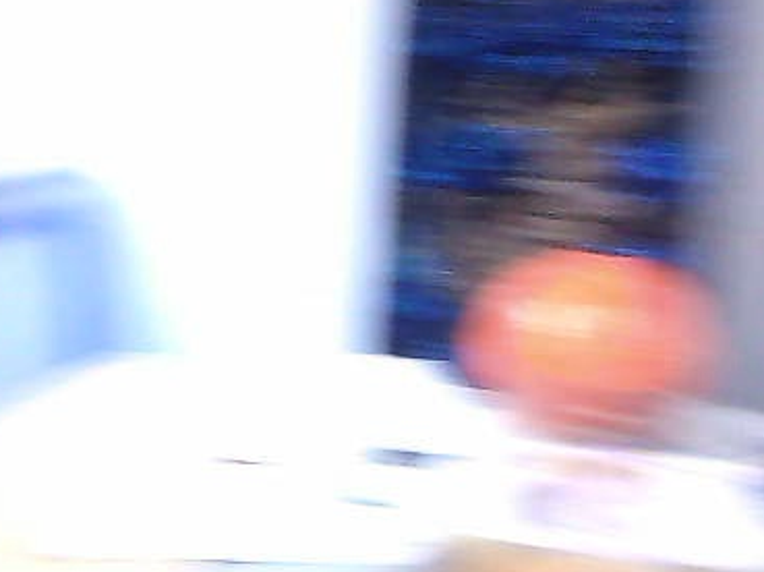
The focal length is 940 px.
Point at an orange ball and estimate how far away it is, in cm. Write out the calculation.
Pixel: (591, 334)
Edge pixels: (575, 428), (594, 253)
Apparent size = sqrt((594 - 575)^2 + (428 - 253)^2) = 176 px
Actual size: about 7.0 cm
Depth = focal length * actual size / apparent size = 940 * 7.0 / 176 = 37.4 cm
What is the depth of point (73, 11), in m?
0.831
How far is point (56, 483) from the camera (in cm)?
35.9
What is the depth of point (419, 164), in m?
0.645
